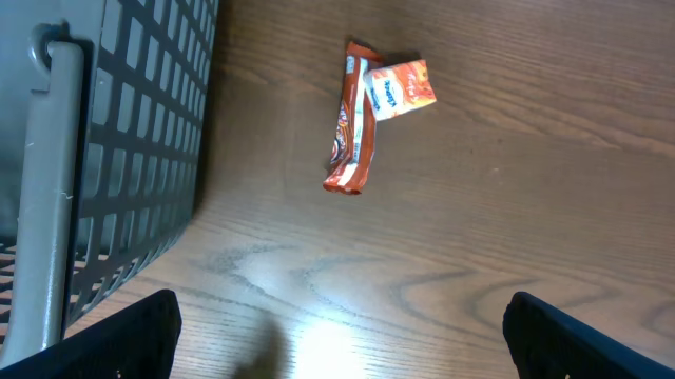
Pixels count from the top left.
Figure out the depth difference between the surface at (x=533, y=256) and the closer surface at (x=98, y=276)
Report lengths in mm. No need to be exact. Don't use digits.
two hundred forty-six millimetres
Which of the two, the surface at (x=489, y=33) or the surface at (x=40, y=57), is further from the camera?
the surface at (x=489, y=33)
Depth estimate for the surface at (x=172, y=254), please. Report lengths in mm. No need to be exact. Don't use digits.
three hundred ninety-five millimetres
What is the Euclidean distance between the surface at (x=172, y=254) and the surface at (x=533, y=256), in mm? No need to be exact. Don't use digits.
four hundred thirty-six millimetres
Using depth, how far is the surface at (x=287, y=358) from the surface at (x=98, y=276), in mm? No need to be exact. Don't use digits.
two hundred eighty-two millimetres
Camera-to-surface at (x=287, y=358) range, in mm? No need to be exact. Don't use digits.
four hundred five millimetres
